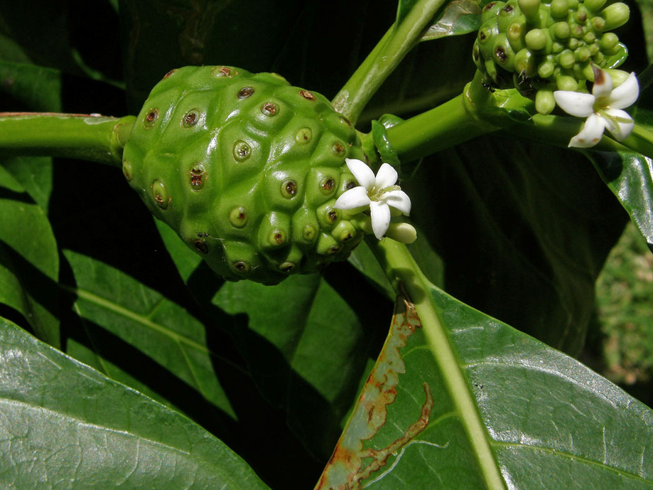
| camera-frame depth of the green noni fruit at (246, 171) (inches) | 10 |
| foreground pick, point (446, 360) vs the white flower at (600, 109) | white flower at (600, 109) |
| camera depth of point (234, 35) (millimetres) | 355 |
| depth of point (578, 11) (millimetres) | 251 |
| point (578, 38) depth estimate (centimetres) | 25 |
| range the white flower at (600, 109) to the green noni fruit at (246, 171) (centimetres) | 8 |
